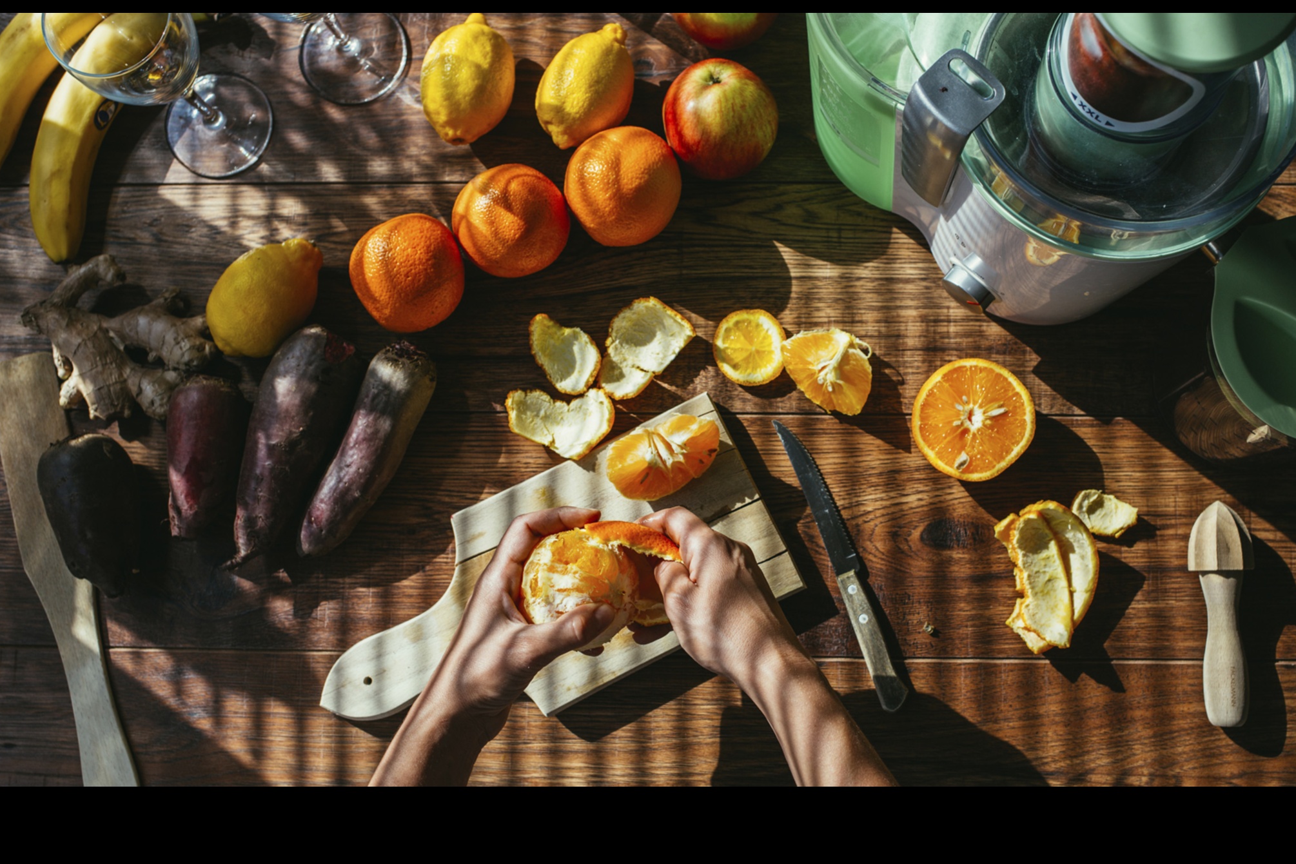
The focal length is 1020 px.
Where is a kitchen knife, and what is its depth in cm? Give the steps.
Pixel: (844, 572)
Opposite edges: (779, 420), (898, 707)
Apparent span = sqrt((898 - 779)^2 + (707 - 420)^2) = 311 px
True span: about 19.3 cm
Distance = focal length * true span / apparent span = 1020 * 19.3 / 311 = 63.3 cm
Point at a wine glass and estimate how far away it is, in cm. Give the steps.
Pixel: (173, 79)
Opposite edges: (44, 13), (265, 148)
Apparent span = sqrt((265 - 44)^2 + (148 - 13)^2) = 259 px
True span: about 15.6 cm
Distance = focal length * true span / apparent span = 1020 * 15.6 / 259 = 61.4 cm
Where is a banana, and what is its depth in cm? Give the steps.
Pixel: (82, 133)
Opposite edges: (40, 243), (122, 13)
Apparent span = sqrt((122 - 40)^2 + (243 - 13)^2) = 244 px
True span: about 16.1 cm
Distance = focal length * true span / apparent span = 1020 * 16.1 / 244 = 67.3 cm
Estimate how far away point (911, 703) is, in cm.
63.5
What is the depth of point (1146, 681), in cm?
63.4
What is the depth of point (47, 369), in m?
0.664
